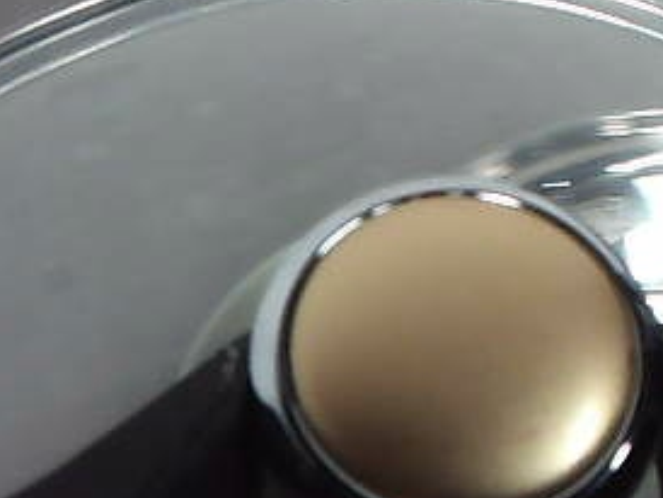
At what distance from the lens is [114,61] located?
0.627 ft

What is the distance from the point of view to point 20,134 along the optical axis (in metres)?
0.190

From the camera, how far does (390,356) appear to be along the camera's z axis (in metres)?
0.108

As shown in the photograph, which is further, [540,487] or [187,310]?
[187,310]

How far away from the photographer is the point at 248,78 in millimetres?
192

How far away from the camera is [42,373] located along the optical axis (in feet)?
0.626

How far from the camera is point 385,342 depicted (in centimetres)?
10.9

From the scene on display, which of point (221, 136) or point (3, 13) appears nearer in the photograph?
point (221, 136)

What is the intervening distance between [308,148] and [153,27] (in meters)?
0.034

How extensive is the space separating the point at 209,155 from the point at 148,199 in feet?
0.041

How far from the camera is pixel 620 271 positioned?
0.366 ft

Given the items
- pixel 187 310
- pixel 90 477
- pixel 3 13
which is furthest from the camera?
pixel 3 13

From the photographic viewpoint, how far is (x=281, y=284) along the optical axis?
0.116 m

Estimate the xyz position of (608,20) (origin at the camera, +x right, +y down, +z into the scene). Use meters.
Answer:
(0.048, -0.040, 0.186)

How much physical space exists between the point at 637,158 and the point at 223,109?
0.235ft

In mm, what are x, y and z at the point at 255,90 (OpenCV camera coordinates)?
(-13, -28, 193)

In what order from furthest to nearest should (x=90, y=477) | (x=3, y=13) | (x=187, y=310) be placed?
1. (x=3, y=13)
2. (x=187, y=310)
3. (x=90, y=477)

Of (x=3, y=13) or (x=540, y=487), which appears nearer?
(x=540, y=487)

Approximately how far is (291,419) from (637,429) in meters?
0.033

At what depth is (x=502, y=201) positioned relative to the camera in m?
0.115

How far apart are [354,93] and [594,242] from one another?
0.284 feet

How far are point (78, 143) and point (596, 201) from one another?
0.088 meters

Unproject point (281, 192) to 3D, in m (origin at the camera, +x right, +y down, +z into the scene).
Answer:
(-0.009, -0.010, 0.192)
